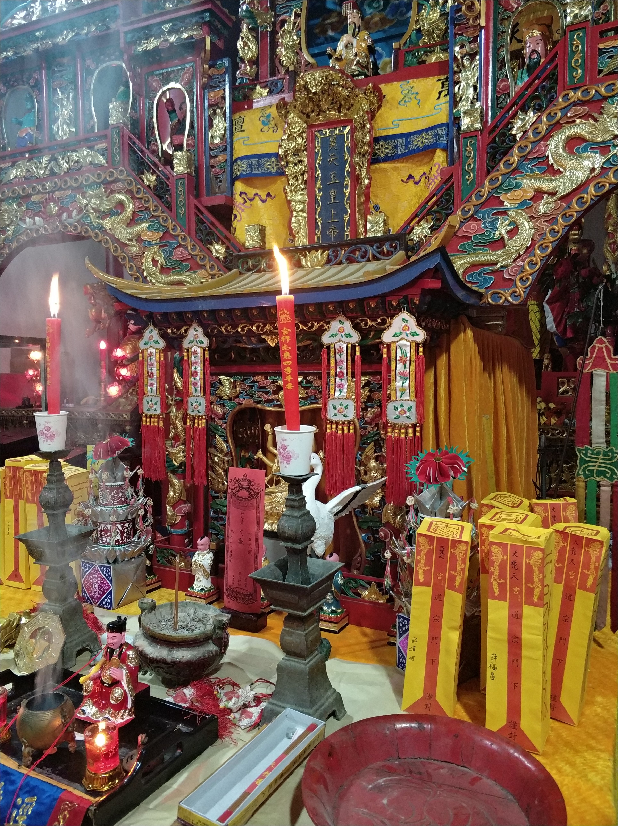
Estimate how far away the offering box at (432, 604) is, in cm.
116.7
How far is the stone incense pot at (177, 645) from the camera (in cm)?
132.3
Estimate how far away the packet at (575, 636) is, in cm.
117.4
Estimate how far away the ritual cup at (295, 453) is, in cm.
111.2
